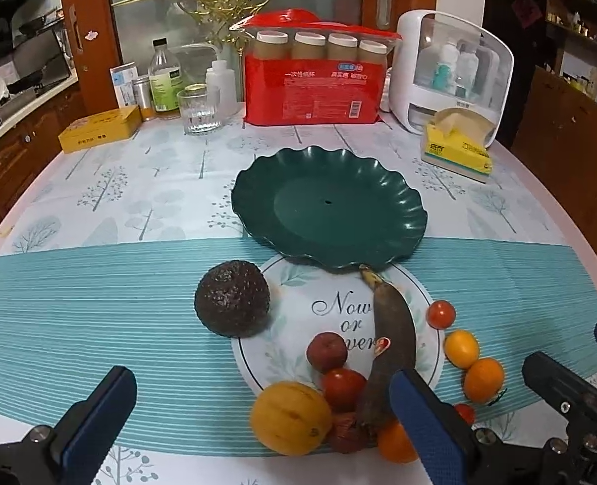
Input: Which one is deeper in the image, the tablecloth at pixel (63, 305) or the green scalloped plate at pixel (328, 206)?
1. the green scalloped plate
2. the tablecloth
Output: 1.
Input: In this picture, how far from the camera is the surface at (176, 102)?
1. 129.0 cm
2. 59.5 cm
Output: 2.
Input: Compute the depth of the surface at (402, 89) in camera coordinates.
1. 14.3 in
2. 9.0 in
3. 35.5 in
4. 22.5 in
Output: 4.
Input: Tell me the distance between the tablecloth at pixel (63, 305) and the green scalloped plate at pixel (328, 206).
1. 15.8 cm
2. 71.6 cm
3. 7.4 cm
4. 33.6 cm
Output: 4.
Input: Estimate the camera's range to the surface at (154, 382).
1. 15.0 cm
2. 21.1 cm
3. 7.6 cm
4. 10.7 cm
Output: 2.
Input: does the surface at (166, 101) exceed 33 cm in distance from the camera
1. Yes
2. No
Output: 1.
